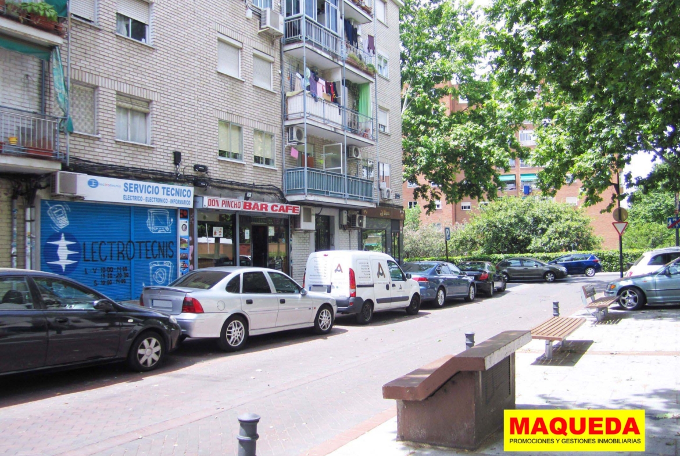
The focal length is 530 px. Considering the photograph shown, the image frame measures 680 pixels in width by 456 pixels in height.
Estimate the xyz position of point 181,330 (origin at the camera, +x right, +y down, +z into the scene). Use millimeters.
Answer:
(-2711, 1745, 9008)

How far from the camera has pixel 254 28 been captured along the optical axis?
1822cm

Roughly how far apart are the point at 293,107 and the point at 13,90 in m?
9.47

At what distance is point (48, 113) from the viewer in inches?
473

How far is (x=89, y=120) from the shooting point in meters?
13.1

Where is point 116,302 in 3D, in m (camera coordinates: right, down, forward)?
(-3.29, 1.11, 7.79)

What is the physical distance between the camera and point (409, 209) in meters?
56.8

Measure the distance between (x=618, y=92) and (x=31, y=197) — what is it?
13.3m

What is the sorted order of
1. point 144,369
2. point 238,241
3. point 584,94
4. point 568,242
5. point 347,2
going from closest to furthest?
point 144,369
point 584,94
point 238,241
point 347,2
point 568,242

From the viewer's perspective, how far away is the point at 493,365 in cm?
477

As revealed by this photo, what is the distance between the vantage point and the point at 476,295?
22719 millimetres

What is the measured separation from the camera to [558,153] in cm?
2034

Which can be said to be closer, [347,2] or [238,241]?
[238,241]

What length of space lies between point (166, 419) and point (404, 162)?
26480 millimetres

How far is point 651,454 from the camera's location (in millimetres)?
4277

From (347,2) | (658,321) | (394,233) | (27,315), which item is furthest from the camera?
(394,233)

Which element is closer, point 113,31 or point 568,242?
point 113,31

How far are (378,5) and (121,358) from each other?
2313 cm

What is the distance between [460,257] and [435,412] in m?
36.4

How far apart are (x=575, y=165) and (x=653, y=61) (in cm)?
1063

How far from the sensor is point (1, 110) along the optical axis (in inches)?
430

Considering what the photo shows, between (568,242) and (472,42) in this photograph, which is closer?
(472,42)

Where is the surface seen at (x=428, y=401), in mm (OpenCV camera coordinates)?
(797, 1573, 4781)
